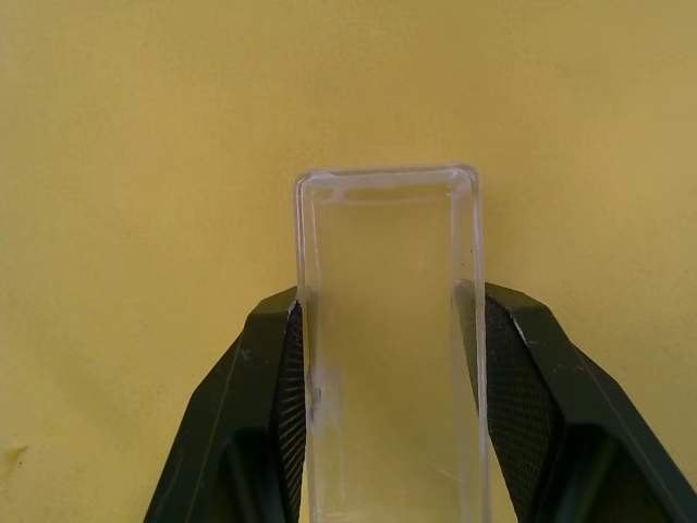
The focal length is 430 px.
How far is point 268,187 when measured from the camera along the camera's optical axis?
104mm

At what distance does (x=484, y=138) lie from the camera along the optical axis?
0.103 meters

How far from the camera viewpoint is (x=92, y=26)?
0.106 metres

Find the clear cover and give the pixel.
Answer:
(387, 328)

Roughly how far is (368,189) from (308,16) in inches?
1.84

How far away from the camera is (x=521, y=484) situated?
0.069 m

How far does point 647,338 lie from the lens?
0.347 feet

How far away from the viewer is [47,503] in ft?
0.367

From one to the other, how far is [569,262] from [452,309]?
1.28 inches

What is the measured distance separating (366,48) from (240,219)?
52mm

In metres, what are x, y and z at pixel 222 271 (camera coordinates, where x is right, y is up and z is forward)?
(-0.031, -0.004, 0.106)

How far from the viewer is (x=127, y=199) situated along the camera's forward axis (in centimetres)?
10.7

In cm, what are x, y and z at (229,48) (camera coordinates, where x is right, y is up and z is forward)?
(-3.0, 5.2, 10.5)

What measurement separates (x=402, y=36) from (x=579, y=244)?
0.067 meters

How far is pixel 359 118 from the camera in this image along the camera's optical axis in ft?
0.339
